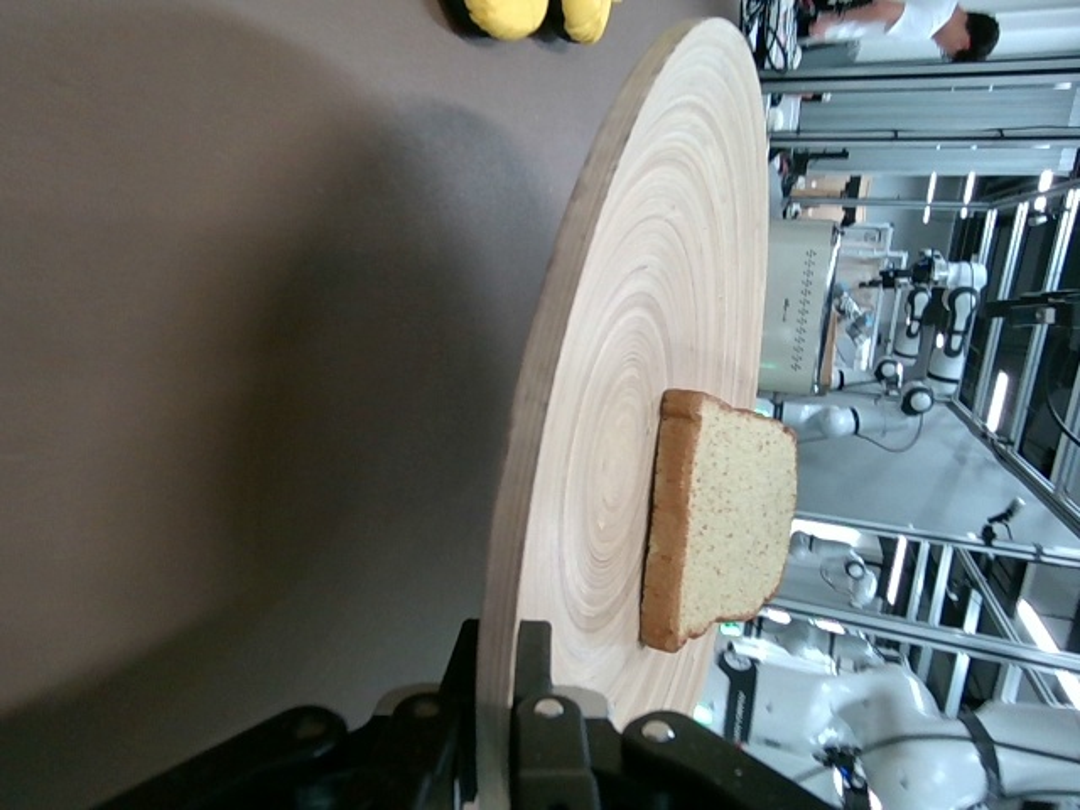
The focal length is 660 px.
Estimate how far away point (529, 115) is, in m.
0.309
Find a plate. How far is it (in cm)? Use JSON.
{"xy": [625, 424], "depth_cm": 25.8}
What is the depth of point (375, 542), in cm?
22.7
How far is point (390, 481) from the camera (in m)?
0.232
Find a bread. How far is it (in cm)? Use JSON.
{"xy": [724, 507], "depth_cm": 31.5}
